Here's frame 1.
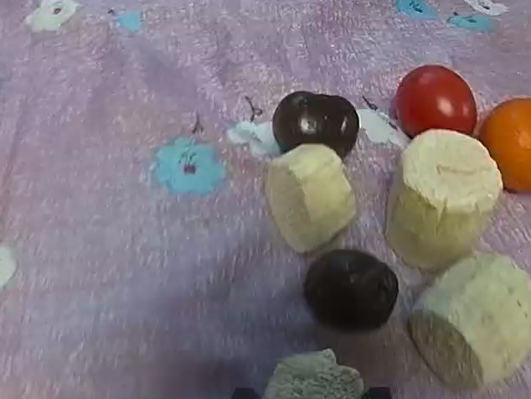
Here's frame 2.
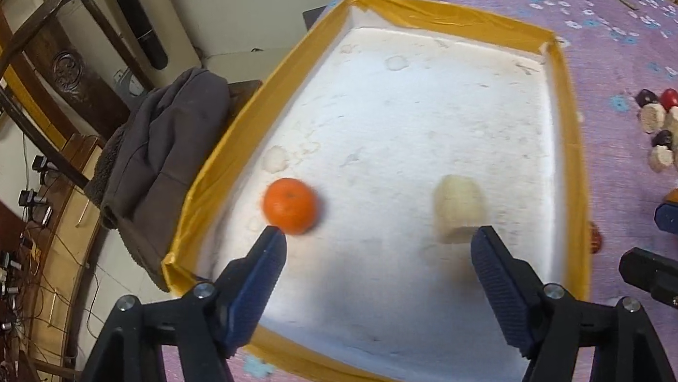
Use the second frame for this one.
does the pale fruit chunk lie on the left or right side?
right
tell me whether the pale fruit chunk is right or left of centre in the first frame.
right
